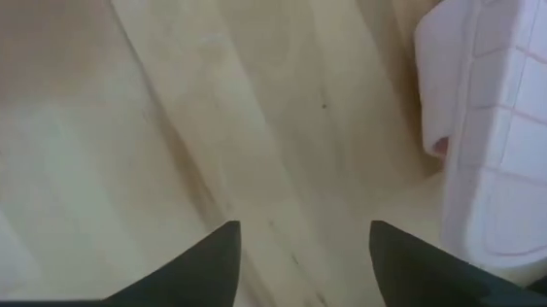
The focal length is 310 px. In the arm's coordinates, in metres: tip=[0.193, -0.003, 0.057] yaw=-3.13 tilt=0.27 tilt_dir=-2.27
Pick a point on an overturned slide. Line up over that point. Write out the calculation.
Overturned slide: pixel (516, 127)
Going straight down, the gripper lands at: (273, 188)
Gap right in the image ≈ 0.095 m
Gap up in the image ≈ 0.036 m
Image right, in the arm's axes = (cos(yaw), sin(yaw)) = (cos(-3.13), sin(-3.13)) = (-1.000, -0.012)
Image up, in the arm's axes = (-sin(yaw), cos(yaw)) = (0.012, -1.000)
Move = gap right × image right + gap up × image up = 0.095 × (-1.000, -0.012) + 0.036 × (0.012, -1.000) = (-0.095, -0.037) m
Goal = tip + move = (0.193, -0.003) + (-0.095, -0.037) = (0.098, -0.040) m
Length of the move = √((-0.095)² + (-0.037)²) = 0.102 m
Lined up to begin with (within 0.02 m)? 0.102 ≥ 0.02, so no
